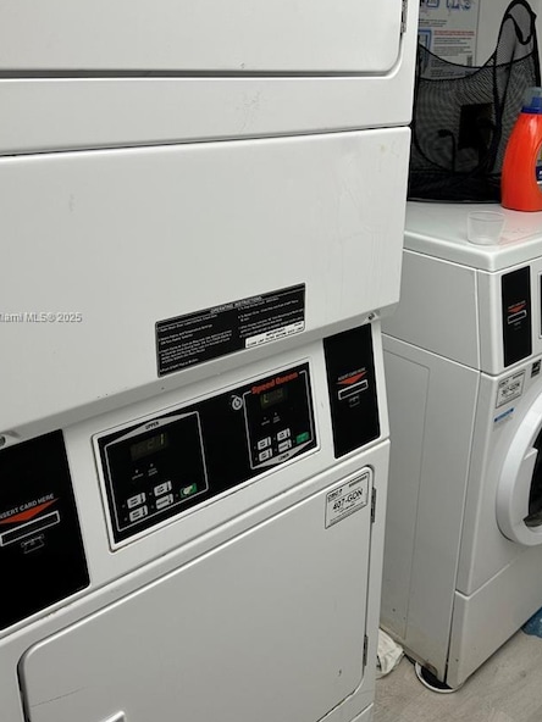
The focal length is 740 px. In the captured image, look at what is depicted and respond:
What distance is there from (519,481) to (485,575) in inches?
10.9

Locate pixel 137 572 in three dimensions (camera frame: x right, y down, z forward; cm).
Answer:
(-18, 28, 101)

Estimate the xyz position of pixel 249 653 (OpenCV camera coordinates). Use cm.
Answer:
(-3, 47, 122)

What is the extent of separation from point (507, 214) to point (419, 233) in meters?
0.33

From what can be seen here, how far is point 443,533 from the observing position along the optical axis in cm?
175

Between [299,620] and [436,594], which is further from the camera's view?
[436,594]

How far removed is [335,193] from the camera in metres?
1.03

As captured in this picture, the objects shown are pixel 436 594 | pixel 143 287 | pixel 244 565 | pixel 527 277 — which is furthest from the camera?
pixel 436 594

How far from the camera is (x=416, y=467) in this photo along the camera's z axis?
176cm

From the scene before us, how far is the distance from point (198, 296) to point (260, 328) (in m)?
0.12

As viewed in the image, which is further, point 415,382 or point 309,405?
point 415,382

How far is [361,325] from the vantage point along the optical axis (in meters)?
1.20

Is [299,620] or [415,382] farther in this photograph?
[415,382]

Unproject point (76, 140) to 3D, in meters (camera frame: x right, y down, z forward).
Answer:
(-0.20, -0.23, 0.78)

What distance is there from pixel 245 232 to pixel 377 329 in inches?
14.4

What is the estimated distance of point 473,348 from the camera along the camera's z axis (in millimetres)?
1539

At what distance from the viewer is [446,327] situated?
1577 mm

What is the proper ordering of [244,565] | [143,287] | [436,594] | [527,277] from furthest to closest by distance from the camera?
[436,594], [527,277], [244,565], [143,287]

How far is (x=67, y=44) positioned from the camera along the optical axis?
739 mm

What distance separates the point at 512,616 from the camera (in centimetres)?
198

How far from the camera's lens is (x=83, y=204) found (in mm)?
803

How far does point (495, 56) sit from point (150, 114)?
4.49 feet

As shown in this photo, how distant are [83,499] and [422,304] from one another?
92 cm
